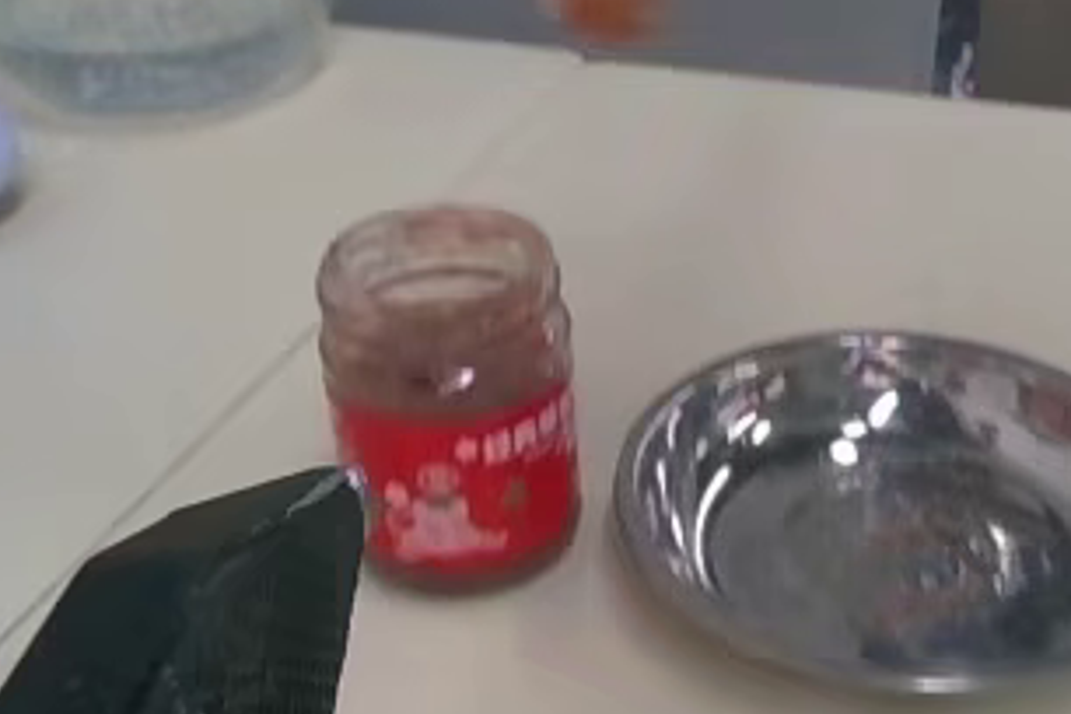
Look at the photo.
Could you tell me whether the jam jar would fit into a gap 90 mm wide?
Yes

Which is nearer in depth, the round steel dish or the jam jar?
The jam jar is in front.

Work out how long the jam jar is. Report lengths in millimeters.
91 mm.

